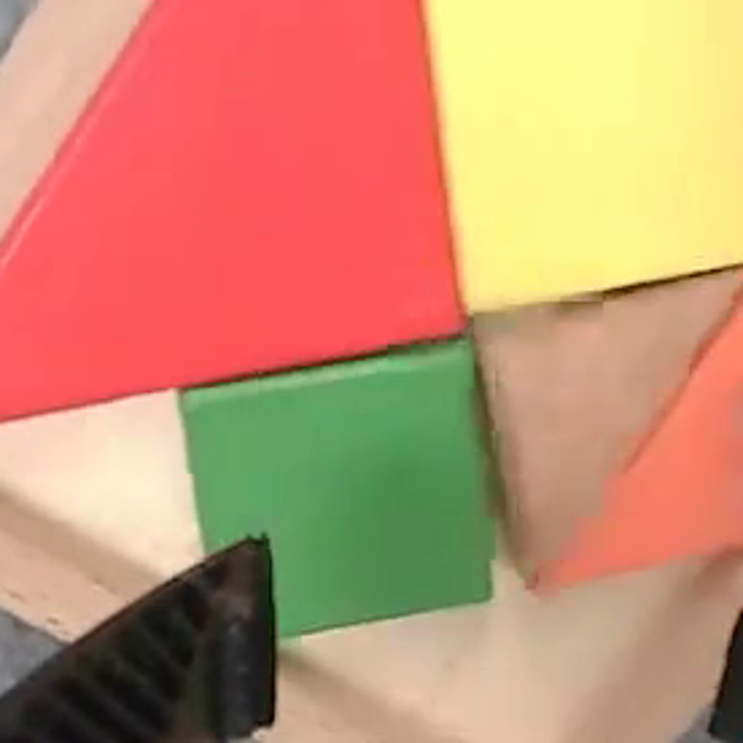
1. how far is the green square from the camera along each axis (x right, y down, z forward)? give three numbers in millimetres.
(2, 11, 161)
